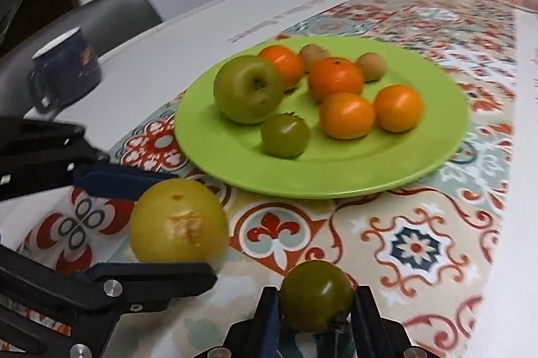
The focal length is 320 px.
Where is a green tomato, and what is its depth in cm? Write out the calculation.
Location: (284, 134)
Edges: (261, 135), (309, 135)
Apparent size = 309 - 261 = 48 px
Real size ≈ 2.9 cm
Depth = focal length * real size / apparent size = 320 * 2.9 / 48 = 19.3 cm
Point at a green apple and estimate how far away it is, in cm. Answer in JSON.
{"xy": [250, 88], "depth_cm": 19.0}
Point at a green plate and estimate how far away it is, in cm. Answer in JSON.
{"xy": [378, 162], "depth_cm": 17.5}
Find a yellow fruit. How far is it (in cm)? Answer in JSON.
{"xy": [178, 222], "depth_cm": 12.0}
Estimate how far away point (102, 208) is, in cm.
18.4
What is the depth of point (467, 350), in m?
0.12
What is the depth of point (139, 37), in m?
0.43
